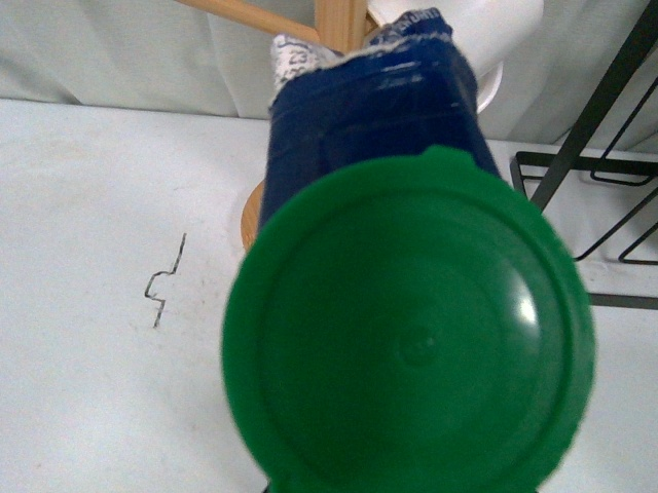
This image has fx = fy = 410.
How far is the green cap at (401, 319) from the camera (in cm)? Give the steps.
Real size ≈ 4.8 cm
Edges: (225, 319), (590, 319)
Size in the image = 590 - 225 = 365 px
Distance = focal length × real size / size in the image = 410 × 4.8 / 365 = 5.4 cm
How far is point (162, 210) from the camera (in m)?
0.298
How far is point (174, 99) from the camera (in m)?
0.338
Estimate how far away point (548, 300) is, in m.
0.055
